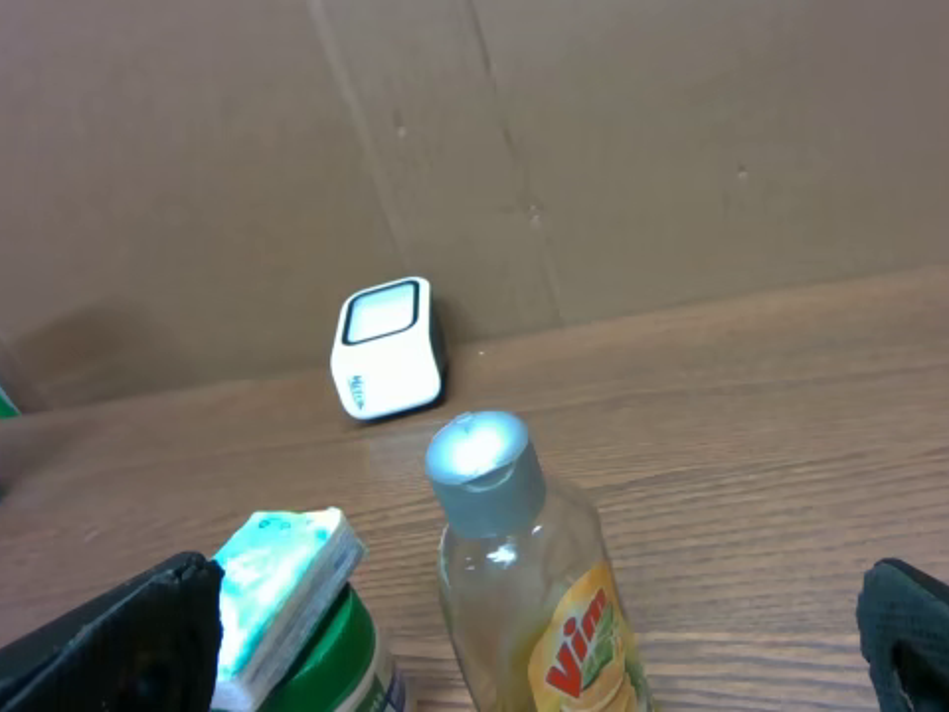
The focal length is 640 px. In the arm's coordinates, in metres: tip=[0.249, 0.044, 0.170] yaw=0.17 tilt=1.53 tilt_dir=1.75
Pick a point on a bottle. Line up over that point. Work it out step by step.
Bottle: pixel (530, 600)
Going straight down, the gripper lands: below the picture
Error right in the picture ≈ -0.025 m
Error up in the picture ≈ 0.064 m
Picture right, in the arm's axes = (cos(yaw), sin(yaw)) = (cos(0.17), sin(0.17)) = (0.986, 0.169)
Picture up, in the arm's axes = (-sin(yaw), cos(yaw)) = (-0.169, 0.986)
Move = error right × picture right + error up × picture up = -0.025 × (0.986, 0.169) + 0.064 × (-0.169, 0.986) = (-0.035, 0.059) m
Target = tip + move = (0.249, 0.044) + (-0.035, 0.059) = (0.214, 0.103) m
Distance to move = √((-0.035)² + 0.059²) = 0.069 m
Lined up before moving (within 0.02 m)? 0.069 ≥ 0.02, so no
